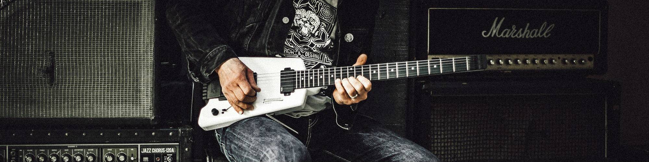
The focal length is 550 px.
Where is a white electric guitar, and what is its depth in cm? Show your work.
Position in the image: (300, 80)
Opposite edges: (200, 109), (483, 55)
Apparent size = sqrt((483 - 200)^2 + (109 - 55)^2) = 288 px
Physical size: about 82.9 cm
Depth = focal length * physical size / apparent size = 550 * 82.9 / 288 = 158.3 cm
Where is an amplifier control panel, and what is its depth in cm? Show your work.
Position in the image: (533, 61)
Opposite edges: (428, 58), (592, 62)
Apparent size = sqrt((592 - 428)^2 + (62 - 58)^2) = 164 px
Physical size: about 59.1 cm
Depth = focal length * physical size / apparent size = 550 * 59.1 / 164 = 198.2 cm
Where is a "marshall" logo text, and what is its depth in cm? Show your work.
Position in the image: (518, 31)
Opposite edges: (482, 31), (551, 29)
Apparent size = sqrt((551 - 482)^2 + (31 - 29)^2) = 69 px
Physical size: about 24.9 cm
Depth = focal length * physical size / apparent size = 550 * 24.9 / 69 = 198.5 cm
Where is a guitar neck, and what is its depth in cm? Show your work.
Position in the image: (381, 70)
Opposite edges: (282, 80), (484, 61)
Apparent size = sqrt((484 - 282)^2 + (80 - 61)^2) = 203 px
Physical size: about 56.1 cm
Depth = focal length * physical size / apparent size = 550 * 56.1 / 203 = 152.0 cm
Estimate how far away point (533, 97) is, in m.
2.017
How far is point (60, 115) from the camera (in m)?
1.659
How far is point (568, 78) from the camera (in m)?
2.039
